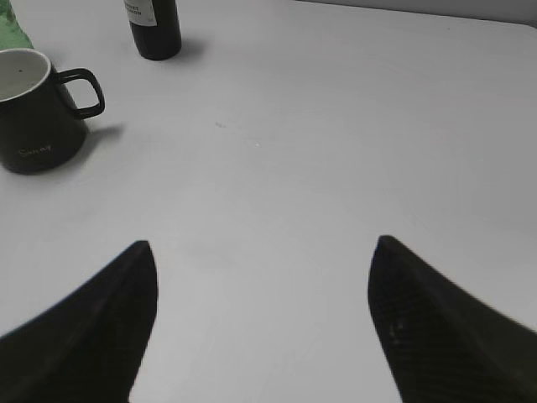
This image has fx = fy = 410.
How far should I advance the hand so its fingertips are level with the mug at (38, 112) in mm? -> 262 millimeters.
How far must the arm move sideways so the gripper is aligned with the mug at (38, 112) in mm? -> 194 millimeters left.
